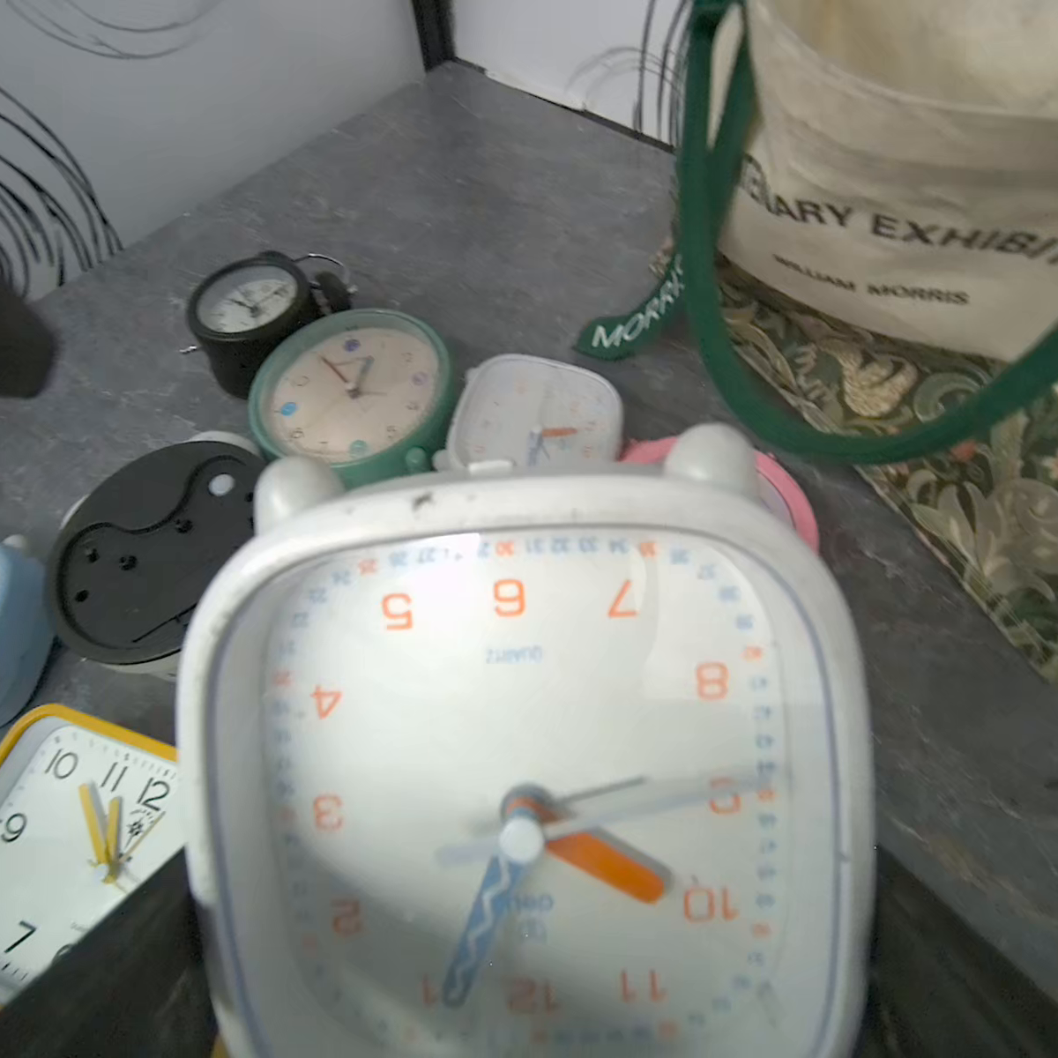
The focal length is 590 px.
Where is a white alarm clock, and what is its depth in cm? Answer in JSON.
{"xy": [527, 736], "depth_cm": 7.7}
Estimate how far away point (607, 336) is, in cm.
39.8
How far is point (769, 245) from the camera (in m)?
0.268
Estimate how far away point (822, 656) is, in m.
0.072
